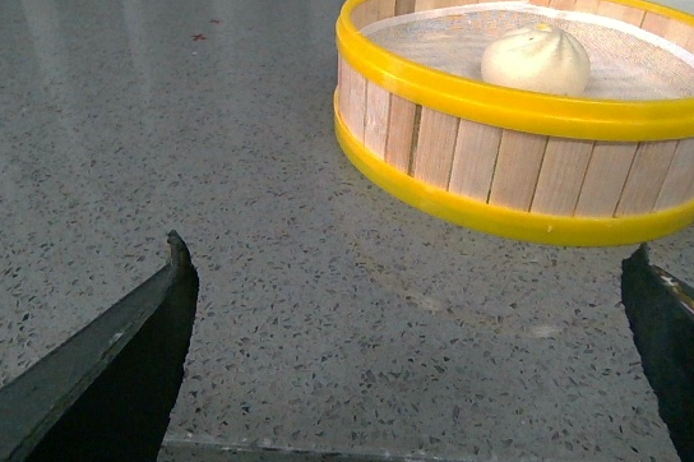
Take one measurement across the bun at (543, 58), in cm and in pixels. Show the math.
Actual size: about 5.6 cm
Edge pixels: (484, 49), (589, 65)
Apparent size = sqrt((589 - 484)^2 + (65 - 49)^2) = 106 px
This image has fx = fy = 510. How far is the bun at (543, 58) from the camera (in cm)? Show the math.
Distance = focal length * actual size / apparent size = 510 * 5.6 / 106 = 26.9 cm
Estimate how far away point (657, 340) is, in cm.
8.8
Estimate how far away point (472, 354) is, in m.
0.17
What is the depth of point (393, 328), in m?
0.18
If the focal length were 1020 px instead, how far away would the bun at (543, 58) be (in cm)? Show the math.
Distance = focal length * actual size / apparent size = 1020 * 5.6 / 106 = 53.9 cm
